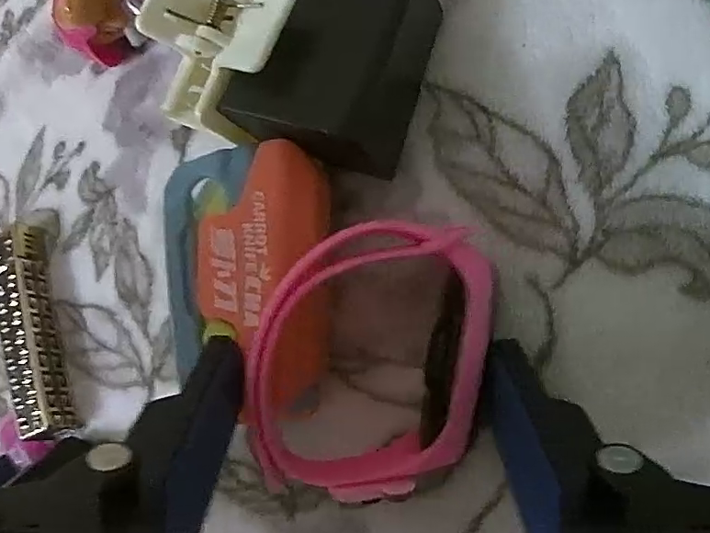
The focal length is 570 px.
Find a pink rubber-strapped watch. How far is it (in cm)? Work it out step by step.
Pixel: (390, 470)
Opposite edges: (253, 349), (481, 372)
Span in the image = √((481 - 253)² + (372 - 349)²) = 229 px
Actual span ≈ 4.8 cm
Distance from the camera = focal length · actual span / span in the image = 570 · 4.8 / 229 = 11.9 cm
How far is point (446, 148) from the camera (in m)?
0.142
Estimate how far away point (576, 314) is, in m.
0.120
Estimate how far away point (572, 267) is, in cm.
12.3
